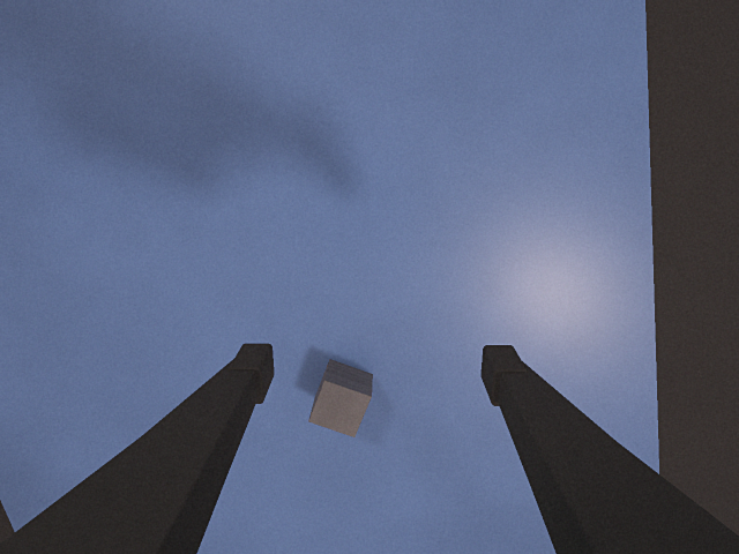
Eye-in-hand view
forward gripper travel left to the cube: 9.2 centimetres.
the cube lateral offset from the fingertips: 1.8 centimetres to the left.
pixel (346, 211) in-plane gripper correction: 1.6 centimetres to the left and 2.1 centimetres up.
fingertips to pixel (405, 262) along approach axis: 12.1 centimetres.
pixel (348, 10) left or right of hand: Left.
Camera frame vertical offset sign from the gripper's centerline for the cube: Down.
distance camera to pixel (348, 10): 23.0 centimetres.
